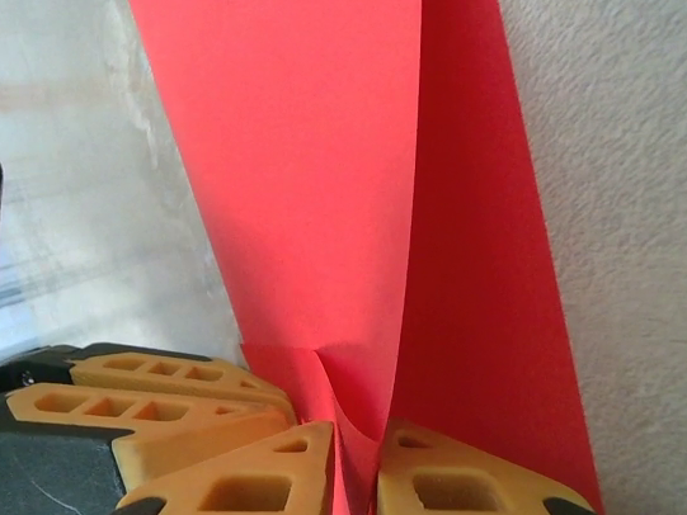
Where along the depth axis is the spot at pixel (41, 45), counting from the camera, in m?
0.216 meters

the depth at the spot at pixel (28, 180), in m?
0.329 meters

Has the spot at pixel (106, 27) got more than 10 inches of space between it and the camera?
no

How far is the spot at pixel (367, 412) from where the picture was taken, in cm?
10.9 centimeters

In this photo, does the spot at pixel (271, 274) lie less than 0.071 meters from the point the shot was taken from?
no

